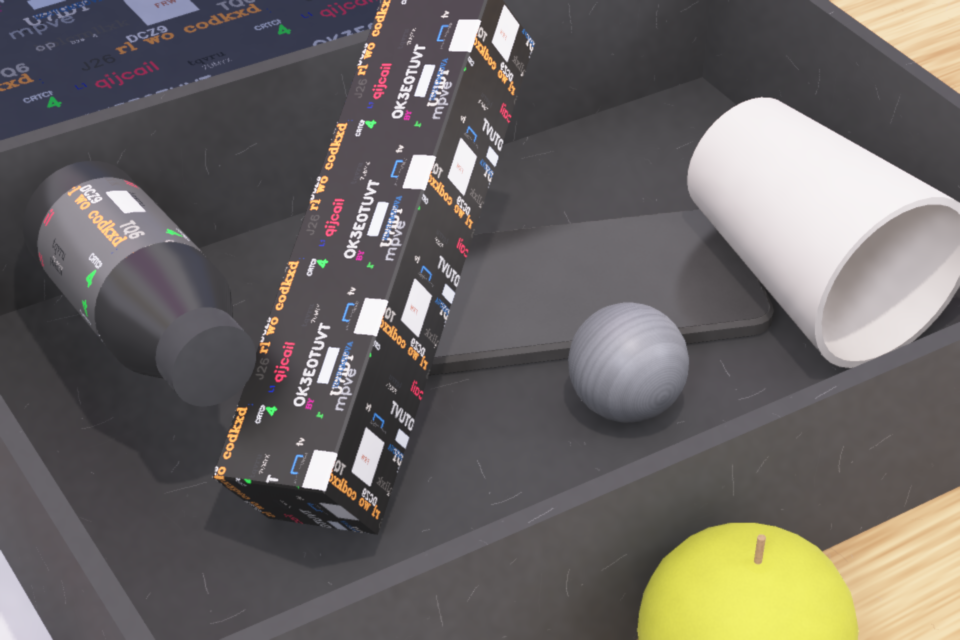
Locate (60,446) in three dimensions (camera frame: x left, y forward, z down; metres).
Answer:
(0.148, 0.708, 0.045)

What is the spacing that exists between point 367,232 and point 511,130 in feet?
0.637

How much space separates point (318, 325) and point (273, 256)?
0.136 m

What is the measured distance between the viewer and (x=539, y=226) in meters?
0.811

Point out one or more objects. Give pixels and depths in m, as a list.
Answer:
- cup [818,219]: 0.715 m
- box [376,265]: 0.663 m

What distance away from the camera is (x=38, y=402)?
725 mm

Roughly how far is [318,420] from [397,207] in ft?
0.257

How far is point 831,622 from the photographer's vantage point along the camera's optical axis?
1.929 feet

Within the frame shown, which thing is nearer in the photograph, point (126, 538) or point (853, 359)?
point (126, 538)

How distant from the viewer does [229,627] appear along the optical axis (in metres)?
0.645

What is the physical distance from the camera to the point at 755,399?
733mm

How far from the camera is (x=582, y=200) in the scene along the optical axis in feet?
2.705

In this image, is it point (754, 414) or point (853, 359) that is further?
point (853, 359)

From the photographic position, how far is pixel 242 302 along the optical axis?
771 mm

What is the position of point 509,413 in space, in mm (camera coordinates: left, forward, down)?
(-11, 725, 34)

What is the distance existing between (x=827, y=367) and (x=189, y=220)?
25.2 cm

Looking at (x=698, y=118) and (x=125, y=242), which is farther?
(x=698, y=118)

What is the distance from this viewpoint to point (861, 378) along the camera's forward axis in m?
0.634
